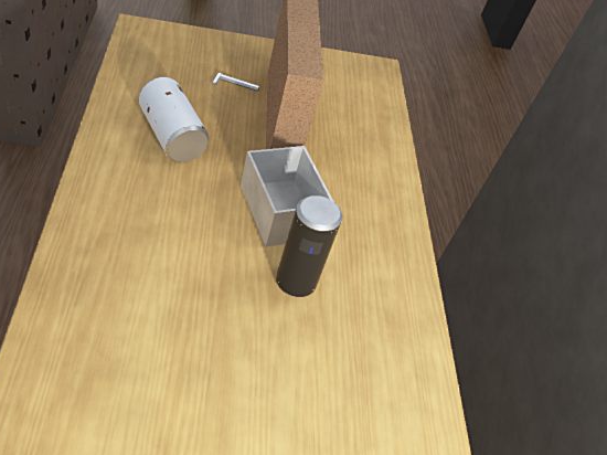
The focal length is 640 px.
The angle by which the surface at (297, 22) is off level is 0°.
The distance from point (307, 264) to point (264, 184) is 5 inches.
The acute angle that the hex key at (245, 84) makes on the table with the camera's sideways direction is 14°.
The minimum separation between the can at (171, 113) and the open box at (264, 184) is 3 inches.
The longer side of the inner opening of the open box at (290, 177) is 4 inches.
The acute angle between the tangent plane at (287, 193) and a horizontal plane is 0°.
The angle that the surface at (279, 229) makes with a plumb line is 0°.
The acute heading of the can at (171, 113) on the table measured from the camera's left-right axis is 62°.
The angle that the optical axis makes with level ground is 46°.
